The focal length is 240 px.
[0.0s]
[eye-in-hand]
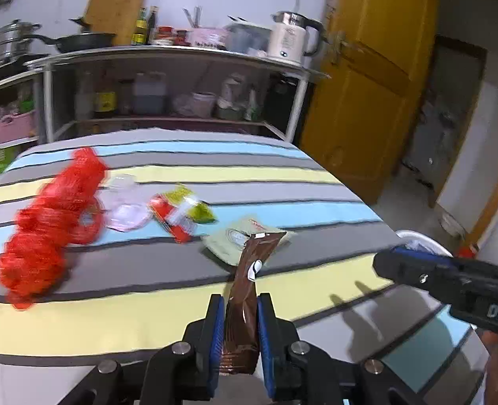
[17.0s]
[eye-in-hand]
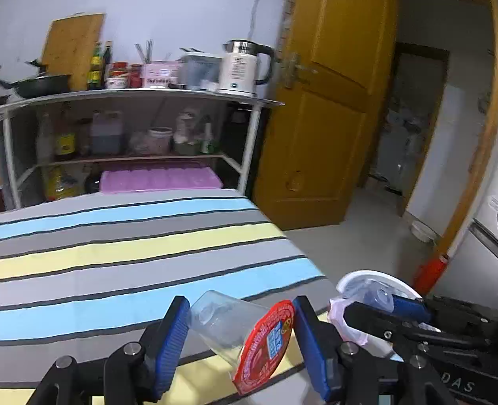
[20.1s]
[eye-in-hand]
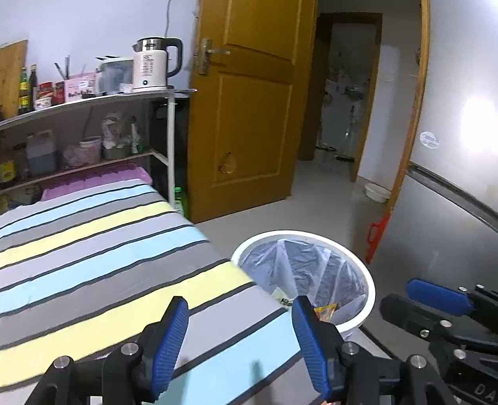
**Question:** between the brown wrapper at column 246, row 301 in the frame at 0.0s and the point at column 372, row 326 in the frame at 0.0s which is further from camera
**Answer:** point at column 372, row 326 in the frame at 0.0s

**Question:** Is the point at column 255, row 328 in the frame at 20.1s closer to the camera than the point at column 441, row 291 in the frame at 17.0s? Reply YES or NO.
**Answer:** YES

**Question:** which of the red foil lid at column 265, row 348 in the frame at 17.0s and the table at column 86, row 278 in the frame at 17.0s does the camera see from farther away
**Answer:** table

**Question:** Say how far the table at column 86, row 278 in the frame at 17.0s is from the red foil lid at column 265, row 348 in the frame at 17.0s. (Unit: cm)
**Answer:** 26.1

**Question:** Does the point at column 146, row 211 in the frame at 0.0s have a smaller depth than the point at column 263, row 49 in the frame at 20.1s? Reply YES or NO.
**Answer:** YES

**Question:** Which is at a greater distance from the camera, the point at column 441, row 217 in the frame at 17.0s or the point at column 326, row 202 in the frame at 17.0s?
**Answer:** point at column 441, row 217 in the frame at 17.0s

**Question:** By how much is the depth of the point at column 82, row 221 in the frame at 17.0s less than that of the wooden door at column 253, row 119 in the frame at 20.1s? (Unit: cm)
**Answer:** 97.2

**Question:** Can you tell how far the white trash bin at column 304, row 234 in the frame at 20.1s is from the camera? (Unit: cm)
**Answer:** 47.3

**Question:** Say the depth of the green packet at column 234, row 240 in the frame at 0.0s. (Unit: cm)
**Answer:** 21.0

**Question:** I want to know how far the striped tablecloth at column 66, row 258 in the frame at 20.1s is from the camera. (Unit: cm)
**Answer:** 26.3

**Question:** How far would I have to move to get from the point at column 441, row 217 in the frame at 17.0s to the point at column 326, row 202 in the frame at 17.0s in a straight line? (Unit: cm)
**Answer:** 149.2

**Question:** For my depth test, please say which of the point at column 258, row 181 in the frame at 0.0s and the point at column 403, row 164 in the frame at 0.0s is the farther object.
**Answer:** point at column 403, row 164 in the frame at 0.0s

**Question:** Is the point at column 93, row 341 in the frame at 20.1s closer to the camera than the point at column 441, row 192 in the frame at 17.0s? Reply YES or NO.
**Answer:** YES

